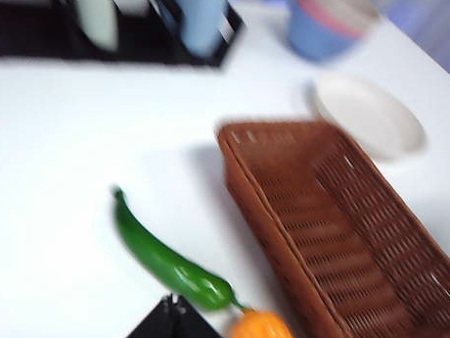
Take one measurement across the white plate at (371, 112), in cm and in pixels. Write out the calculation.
Physical size ≈ 18.7 cm
Opposite edges: (317, 77), (415, 151)
Size in pixels = √((415 - 317)² + (151 - 77)²) = 123 px
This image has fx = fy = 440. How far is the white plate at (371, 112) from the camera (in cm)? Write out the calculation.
Depth = focal length · physical size / size in pixels = 440 · 18.7 / 123 = 66.9 cm
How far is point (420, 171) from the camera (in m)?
0.678
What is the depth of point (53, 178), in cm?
43.2
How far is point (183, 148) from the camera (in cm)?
52.6
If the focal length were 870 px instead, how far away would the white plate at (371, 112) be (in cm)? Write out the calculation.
Depth = focal length · physical size / size in pixels = 870 · 18.7 / 123 = 132.3 cm
